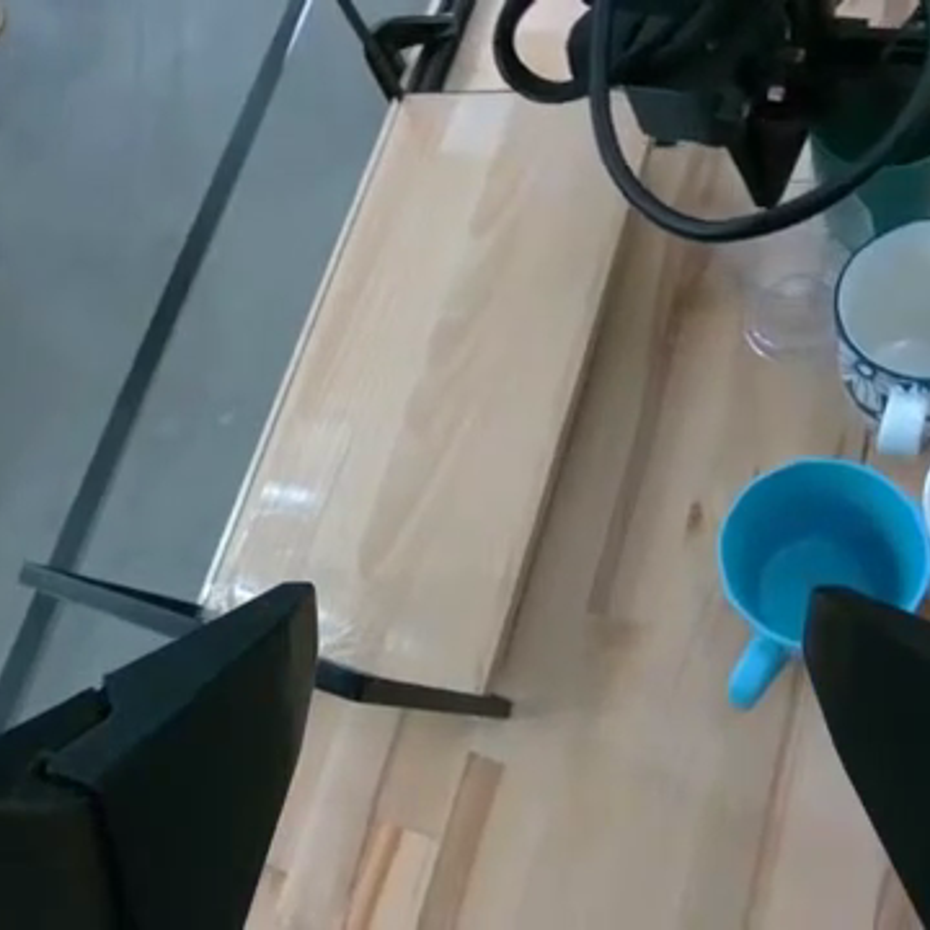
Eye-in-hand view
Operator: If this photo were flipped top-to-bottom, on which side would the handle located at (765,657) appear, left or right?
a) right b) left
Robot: a)
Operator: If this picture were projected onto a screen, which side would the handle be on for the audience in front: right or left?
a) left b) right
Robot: b)
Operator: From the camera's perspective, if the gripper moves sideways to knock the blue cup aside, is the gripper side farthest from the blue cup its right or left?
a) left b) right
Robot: a)
